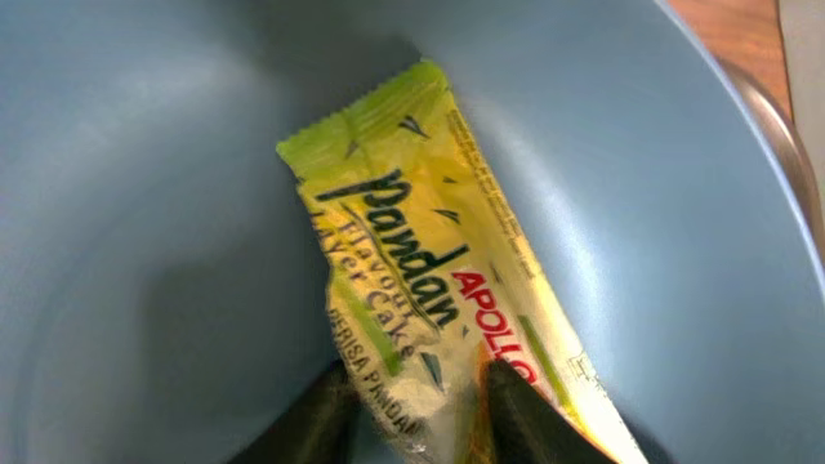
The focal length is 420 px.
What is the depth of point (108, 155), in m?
0.09
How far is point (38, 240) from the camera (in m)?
0.08
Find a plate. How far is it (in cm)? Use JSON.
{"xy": [164, 333], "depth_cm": 9.5}
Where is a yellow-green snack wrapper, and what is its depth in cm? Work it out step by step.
Pixel: (442, 303)
Endpoints: (344, 359), (536, 259)
Size in pixels = √((536 − 344)² + (359 − 259)²) = 216 px
Actual size ≈ 4.4 cm
Distance = focal length × actual size / size in pixels = 420 × 4.4 / 216 = 8.6 cm
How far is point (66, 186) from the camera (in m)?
0.08
